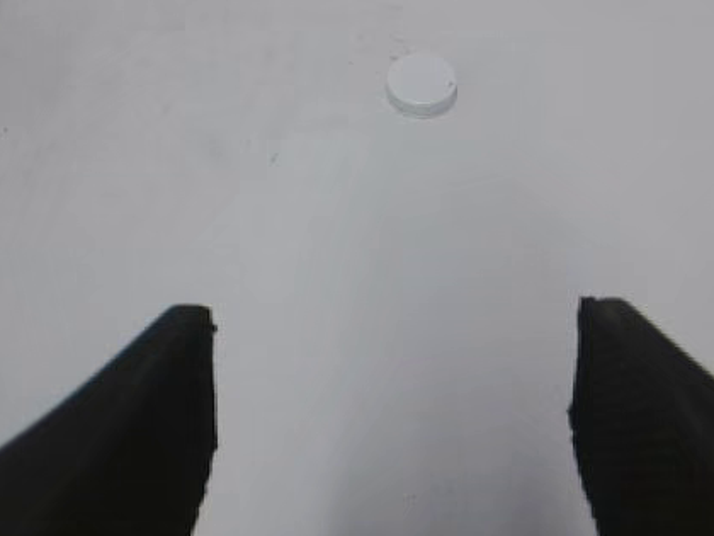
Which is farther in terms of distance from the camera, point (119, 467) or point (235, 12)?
point (235, 12)

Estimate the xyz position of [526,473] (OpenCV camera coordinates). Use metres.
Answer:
(0.070, 0.084, 0.349)

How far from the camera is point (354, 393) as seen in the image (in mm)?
368

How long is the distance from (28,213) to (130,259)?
0.199 ft

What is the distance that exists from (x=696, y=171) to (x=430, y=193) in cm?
13.8

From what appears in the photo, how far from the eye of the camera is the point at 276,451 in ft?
1.17

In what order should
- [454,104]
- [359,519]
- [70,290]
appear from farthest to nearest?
[454,104] > [70,290] > [359,519]

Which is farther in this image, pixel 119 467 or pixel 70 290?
pixel 70 290

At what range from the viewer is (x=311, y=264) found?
40.0cm

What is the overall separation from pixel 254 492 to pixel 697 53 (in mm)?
337

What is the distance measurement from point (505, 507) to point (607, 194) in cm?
16.5

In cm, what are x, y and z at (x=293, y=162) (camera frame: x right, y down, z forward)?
(-3.3, -5.5, 43.1)

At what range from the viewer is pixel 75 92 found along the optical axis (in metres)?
0.46

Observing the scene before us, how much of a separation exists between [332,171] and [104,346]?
0.14 m

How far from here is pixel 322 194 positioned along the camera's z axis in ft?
1.38

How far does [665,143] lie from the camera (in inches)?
16.93

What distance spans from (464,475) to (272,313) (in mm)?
111

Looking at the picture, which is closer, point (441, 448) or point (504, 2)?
point (441, 448)

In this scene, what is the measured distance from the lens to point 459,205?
1.359 feet

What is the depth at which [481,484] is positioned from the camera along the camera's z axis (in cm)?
34.8

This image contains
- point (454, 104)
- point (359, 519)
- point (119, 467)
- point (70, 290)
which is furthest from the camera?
point (454, 104)

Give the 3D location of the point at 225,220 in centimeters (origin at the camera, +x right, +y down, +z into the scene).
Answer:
(-6.5, -2.4, 41.4)

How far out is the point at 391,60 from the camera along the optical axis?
46.5 centimetres
